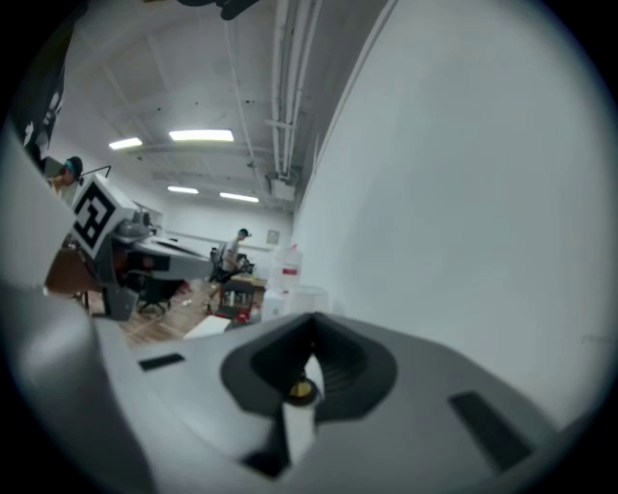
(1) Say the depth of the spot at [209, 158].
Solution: 3.01 m
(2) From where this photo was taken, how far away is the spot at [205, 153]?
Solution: 2.73 m
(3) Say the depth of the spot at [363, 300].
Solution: 0.29 m
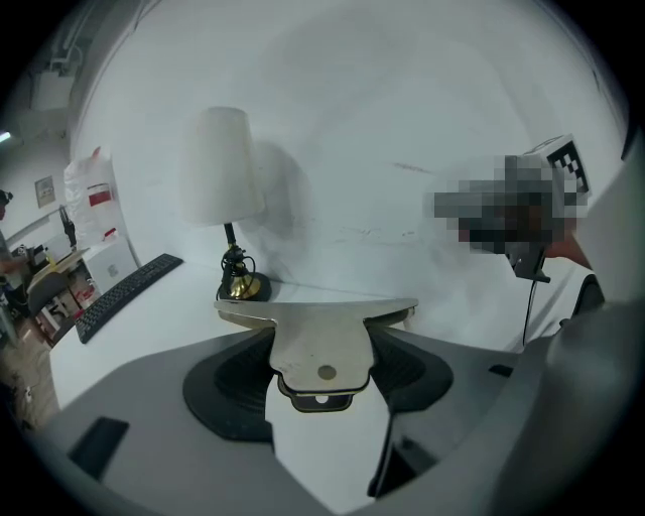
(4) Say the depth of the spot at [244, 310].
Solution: 0.10 m
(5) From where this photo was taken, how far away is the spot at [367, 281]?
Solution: 0.38 m
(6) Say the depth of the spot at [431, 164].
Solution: 0.23 m
